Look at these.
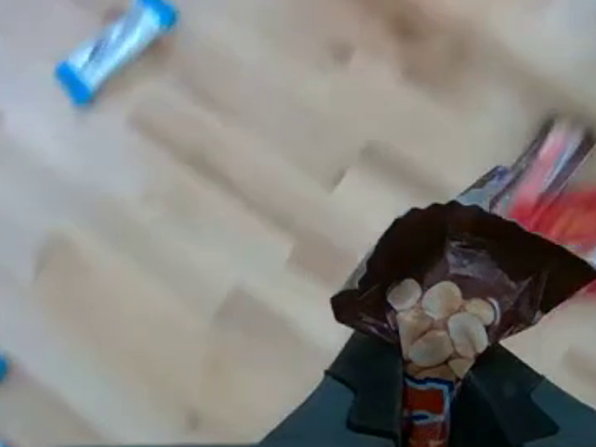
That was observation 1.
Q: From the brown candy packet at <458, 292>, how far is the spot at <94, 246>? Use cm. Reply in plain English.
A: Roughly 35.3 centimetres.
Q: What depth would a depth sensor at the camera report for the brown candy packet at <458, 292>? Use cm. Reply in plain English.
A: Roughly 8.5 centimetres from the viewpoint.
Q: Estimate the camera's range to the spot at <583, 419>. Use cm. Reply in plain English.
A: I'd say 5.9 centimetres.
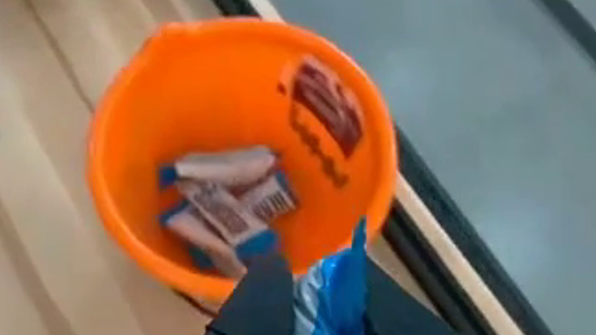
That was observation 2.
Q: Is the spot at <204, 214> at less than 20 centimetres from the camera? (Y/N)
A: N
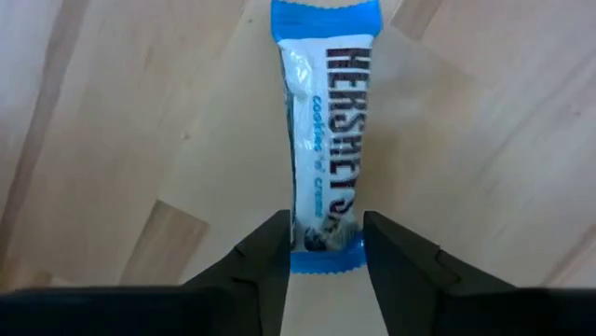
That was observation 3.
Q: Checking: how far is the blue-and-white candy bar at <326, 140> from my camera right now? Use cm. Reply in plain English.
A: That's 8.9 centimetres.
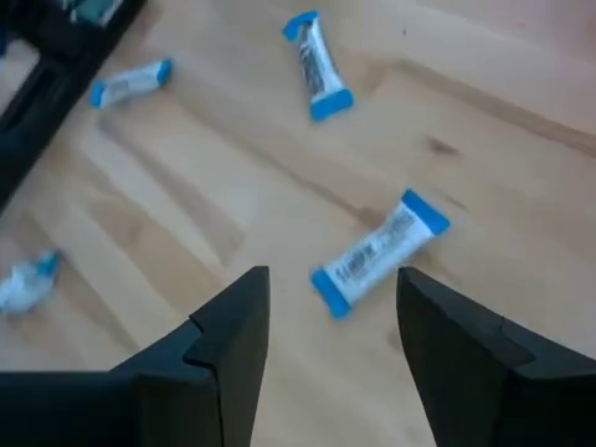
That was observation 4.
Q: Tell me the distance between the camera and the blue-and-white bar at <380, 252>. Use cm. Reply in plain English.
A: That's 26.2 centimetres.
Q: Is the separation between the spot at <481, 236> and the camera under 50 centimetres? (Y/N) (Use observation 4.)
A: Y
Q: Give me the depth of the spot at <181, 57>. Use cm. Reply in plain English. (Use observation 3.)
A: 10.2 centimetres or so.
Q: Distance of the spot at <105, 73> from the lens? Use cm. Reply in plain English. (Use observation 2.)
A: 49.1 centimetres from the camera.
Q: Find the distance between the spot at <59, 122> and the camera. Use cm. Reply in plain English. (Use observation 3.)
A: Around 10.7 centimetres.
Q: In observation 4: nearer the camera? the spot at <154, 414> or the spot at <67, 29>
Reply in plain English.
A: Should be the spot at <154, 414>.
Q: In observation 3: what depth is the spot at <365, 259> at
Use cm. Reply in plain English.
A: That's 10.4 centimetres.
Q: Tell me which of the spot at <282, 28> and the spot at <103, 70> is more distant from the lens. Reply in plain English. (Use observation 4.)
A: The spot at <103, 70>, it's more distant.
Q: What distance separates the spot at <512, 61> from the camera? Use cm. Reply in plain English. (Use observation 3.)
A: Maybe 10.6 centimetres.
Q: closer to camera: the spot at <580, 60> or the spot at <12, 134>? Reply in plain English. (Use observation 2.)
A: Looks like the spot at <12, 134>.
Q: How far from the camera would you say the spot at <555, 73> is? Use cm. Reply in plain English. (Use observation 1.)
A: It's about 34.0 centimetres away.
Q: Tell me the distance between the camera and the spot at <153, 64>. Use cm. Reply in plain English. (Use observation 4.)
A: Maybe 39.1 centimetres.
